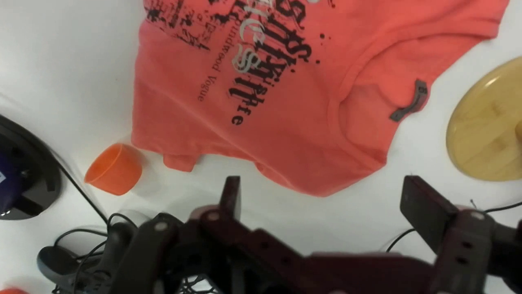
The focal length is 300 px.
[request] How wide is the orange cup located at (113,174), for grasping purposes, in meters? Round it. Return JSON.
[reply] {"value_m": 0.06}
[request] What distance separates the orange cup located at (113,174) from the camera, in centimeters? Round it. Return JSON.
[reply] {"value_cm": 34}
